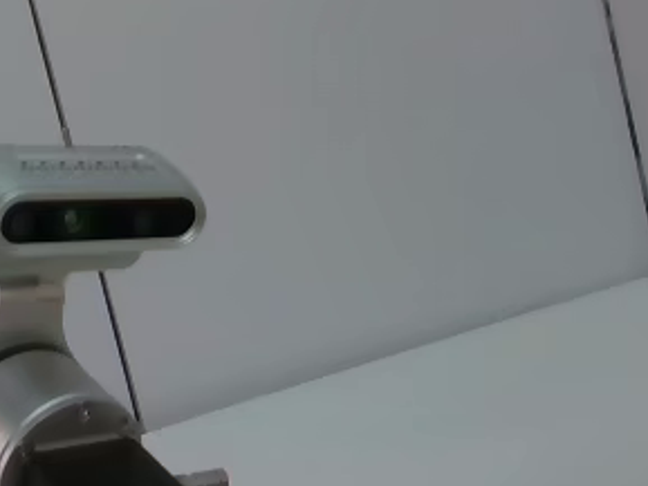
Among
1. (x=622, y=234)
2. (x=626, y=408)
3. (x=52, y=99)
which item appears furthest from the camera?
(x=622, y=234)

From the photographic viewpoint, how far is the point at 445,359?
36.81 inches

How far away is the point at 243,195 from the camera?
939 millimetres

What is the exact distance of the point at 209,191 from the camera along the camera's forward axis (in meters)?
0.933

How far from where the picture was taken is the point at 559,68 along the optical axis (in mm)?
973

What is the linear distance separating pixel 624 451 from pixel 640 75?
345 millimetres

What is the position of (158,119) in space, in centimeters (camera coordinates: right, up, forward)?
(-11.3, 8.4, 91.6)

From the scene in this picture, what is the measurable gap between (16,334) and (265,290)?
0.469 meters

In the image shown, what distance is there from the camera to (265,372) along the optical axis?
965 mm

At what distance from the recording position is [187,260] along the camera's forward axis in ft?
3.079

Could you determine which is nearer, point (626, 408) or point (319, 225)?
point (626, 408)

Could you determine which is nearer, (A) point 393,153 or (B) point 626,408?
(B) point 626,408

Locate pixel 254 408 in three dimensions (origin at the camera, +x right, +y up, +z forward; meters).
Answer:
(-0.047, -0.111, 0.919)

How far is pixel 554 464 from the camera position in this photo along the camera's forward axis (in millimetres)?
714

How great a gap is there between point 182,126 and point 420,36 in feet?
0.586

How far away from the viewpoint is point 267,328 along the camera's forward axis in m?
0.960

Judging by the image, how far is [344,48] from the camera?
3.070 feet

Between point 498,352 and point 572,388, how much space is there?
0.109 meters

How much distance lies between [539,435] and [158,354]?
300mm

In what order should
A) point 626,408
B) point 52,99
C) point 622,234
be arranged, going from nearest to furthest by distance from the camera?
1. point 626,408
2. point 52,99
3. point 622,234

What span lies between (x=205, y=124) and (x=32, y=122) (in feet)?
0.381

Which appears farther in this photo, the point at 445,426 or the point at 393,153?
the point at 393,153

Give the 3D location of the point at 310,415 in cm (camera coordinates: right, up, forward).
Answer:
(-0.9, -11.0, 87.8)
